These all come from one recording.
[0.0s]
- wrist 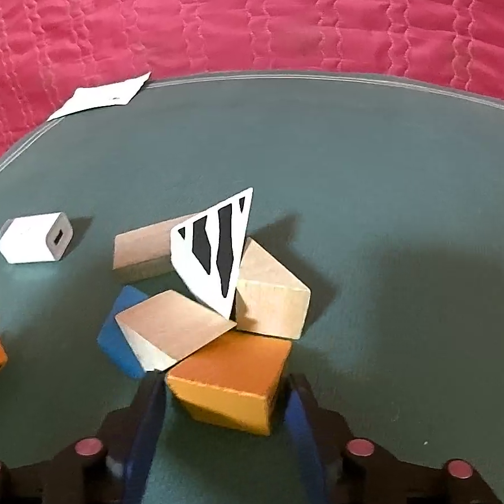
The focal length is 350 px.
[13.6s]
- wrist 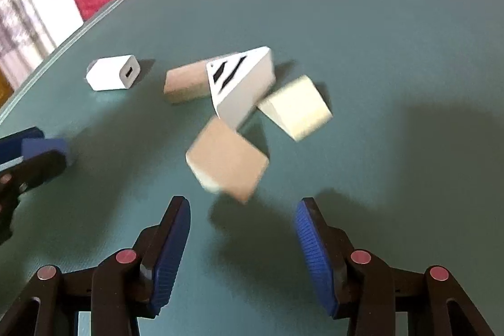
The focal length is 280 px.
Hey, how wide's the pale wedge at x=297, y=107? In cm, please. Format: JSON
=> {"answer_cm": 3.2}
